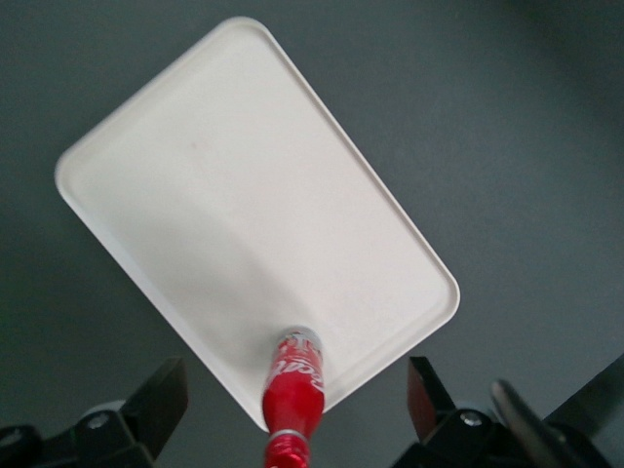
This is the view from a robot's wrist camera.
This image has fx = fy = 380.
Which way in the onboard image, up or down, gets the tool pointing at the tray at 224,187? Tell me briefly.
Up.
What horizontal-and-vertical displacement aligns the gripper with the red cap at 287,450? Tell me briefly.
Shift 0.007 metres left and 0.078 metres down.
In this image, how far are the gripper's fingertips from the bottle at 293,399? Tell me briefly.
0.118 metres.
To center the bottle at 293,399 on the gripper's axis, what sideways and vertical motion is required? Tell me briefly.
Shift 0.006 metres left and 0.072 metres down.
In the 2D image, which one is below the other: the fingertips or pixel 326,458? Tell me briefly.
In the 2D image, pixel 326,458 is below the fingertips.
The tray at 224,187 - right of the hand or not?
No.
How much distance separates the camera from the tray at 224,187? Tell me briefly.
0.372 metres or so.
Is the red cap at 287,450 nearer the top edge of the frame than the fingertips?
No.
